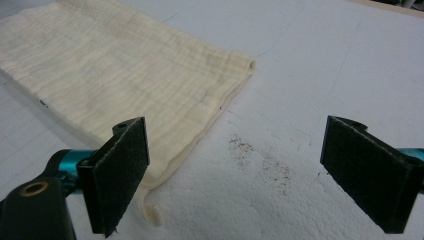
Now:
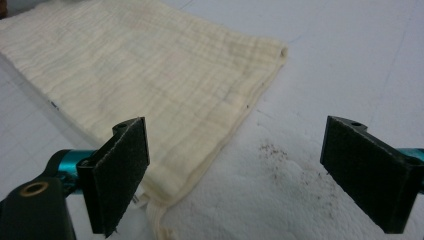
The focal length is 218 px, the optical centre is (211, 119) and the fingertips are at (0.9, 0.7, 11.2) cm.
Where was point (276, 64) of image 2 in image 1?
[246, 74]
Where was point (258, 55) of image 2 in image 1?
[231, 66]
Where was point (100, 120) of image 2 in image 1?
[89, 117]
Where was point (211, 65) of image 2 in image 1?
[190, 73]
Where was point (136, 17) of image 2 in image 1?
[122, 26]
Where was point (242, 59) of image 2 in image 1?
[217, 69]
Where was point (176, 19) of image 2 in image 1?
[160, 31]
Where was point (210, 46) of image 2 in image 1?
[190, 57]
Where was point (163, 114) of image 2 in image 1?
[147, 112]
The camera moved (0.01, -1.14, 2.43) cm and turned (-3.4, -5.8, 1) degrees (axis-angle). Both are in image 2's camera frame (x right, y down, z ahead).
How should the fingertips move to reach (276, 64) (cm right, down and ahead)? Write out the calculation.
Same point in image 1: (246, 74)
Lens distortion: small
With the camera's turn undone = (246, 74) rotated by (3.4, 5.8, -1) degrees = (269, 58)
Disparity in x = 269 - 276 = -7 px, too small to triangulate
Depth by eye ≈ 16.4 cm
Right of the camera = (x - centre x) · depth / focal length = (276 - 211) · 16.4 / 218 = 4.9 cm
Down from the camera = (y - centre y) · depth / focal length = (64 - 119) · 16.4 / 218 = -4.1 cm
Offset = (right, down, depth) - fingertips = (4.9, -4.1, 16.4) - (0.9, 0.7, 11.2) = (4.0, -4.8, 5.2) cm
Between the fingers? no
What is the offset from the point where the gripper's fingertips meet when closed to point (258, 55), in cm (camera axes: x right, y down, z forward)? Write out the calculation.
Same point in image 1: (231, 66)
Lens distortion: small
With the camera's turn undone = (231, 66) rotated by (3.4, 5.8, -1) degrees = (253, 51)
Disparity in x = 253 - 258 = -5 px, too small to triangulate
Depth by eye ≈ 16.6 cm
Right of the camera = (x - centre x) · depth / focal length = (258 - 211) · 16.6 / 218 = 3.6 cm
Down from the camera = (y - centre y) · depth / focal length = (55 - 119) · 16.6 / 218 = -4.9 cm
Offset = (right, down, depth) - fingertips = (3.6, -4.9, 16.6) - (0.9, 0.7, 11.2) = (2.7, -5.6, 5.4) cm
Between the fingers? no
